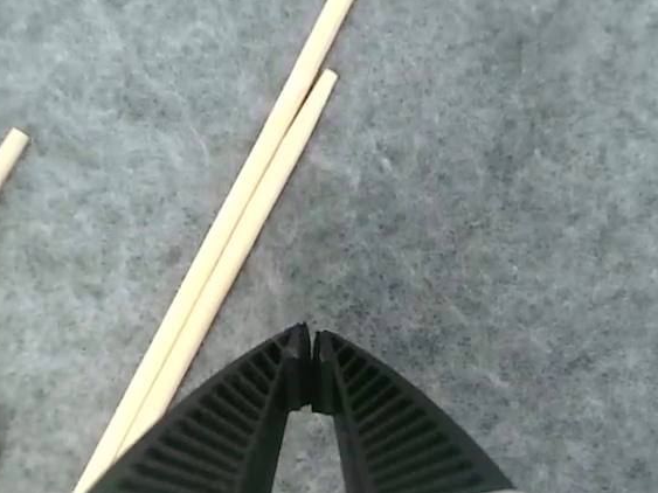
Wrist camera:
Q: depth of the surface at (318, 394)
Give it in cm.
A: 11.9 cm
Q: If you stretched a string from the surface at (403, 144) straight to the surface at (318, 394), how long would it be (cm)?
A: 6.5 cm
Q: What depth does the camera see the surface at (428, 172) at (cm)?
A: 13.5 cm
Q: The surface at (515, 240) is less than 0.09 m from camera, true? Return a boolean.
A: false
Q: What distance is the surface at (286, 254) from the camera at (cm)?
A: 13.7 cm
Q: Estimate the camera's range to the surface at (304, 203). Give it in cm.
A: 13.7 cm
